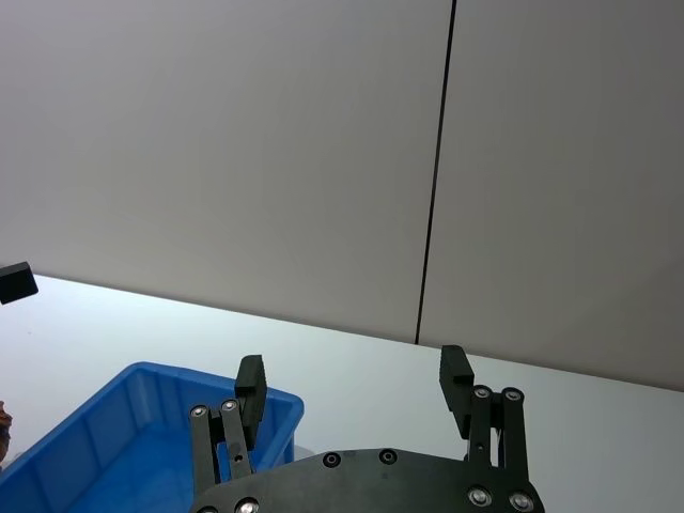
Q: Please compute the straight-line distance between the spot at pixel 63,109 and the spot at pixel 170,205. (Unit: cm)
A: 20.3 cm
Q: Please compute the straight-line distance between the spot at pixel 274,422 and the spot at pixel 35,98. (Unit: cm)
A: 58.2 cm
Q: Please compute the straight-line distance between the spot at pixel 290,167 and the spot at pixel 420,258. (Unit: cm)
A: 20.0 cm
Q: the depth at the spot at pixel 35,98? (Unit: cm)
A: 60.2 cm
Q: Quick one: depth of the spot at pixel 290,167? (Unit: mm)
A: 534 mm
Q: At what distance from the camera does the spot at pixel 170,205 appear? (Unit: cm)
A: 60.7 cm
